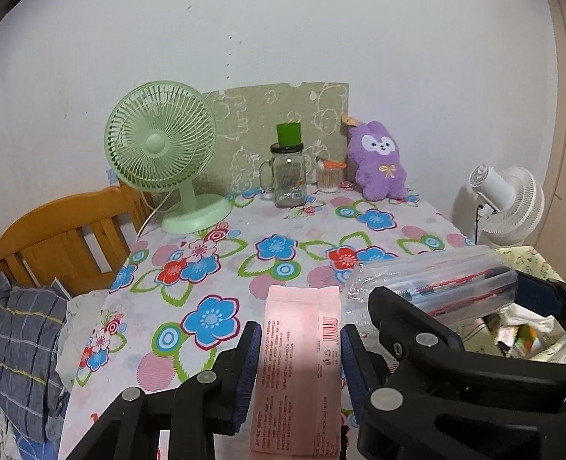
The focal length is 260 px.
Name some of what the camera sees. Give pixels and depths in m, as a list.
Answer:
- pink packet (298, 372): 0.100 m

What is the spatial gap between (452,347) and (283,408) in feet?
0.236

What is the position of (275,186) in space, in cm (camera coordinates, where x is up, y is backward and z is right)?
(9.7, -56.4, -1.8)

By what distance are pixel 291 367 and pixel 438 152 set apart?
2.746 feet

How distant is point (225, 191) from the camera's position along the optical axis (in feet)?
2.283

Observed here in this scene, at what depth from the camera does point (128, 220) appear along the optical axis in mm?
674

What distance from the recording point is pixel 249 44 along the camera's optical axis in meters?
0.508

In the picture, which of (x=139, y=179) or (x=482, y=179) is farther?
(x=482, y=179)

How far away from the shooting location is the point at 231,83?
0.555 meters

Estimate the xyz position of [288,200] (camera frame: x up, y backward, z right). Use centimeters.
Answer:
(6.6, -57.3, 1.2)

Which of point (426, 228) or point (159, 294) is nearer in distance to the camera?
point (159, 294)

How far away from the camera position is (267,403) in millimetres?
90

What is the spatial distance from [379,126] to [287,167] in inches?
11.80

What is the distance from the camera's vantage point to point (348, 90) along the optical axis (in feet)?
1.944

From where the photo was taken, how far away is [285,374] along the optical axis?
0.100m

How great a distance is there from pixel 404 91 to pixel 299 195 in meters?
0.443

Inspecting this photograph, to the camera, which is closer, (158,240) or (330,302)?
(330,302)

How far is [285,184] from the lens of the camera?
555 mm
